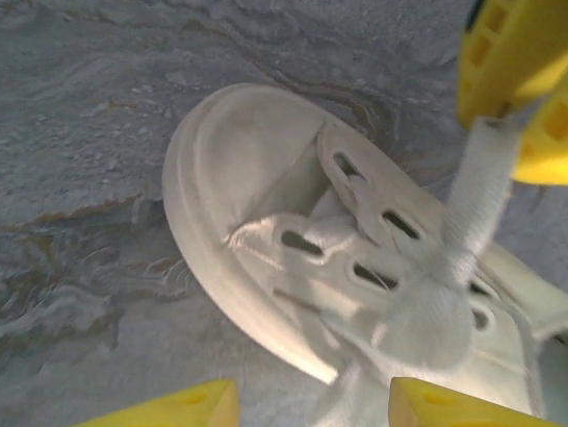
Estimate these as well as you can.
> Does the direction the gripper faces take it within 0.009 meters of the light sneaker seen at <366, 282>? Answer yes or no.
no
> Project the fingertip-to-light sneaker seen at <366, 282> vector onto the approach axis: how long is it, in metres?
0.062 meters
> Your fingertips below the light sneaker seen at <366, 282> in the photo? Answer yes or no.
yes
